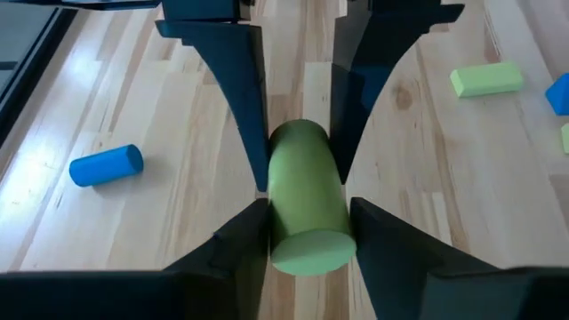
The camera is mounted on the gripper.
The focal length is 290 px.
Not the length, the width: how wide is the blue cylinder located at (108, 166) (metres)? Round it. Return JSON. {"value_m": 0.03}
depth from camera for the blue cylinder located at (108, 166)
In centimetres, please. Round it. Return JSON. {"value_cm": 29}
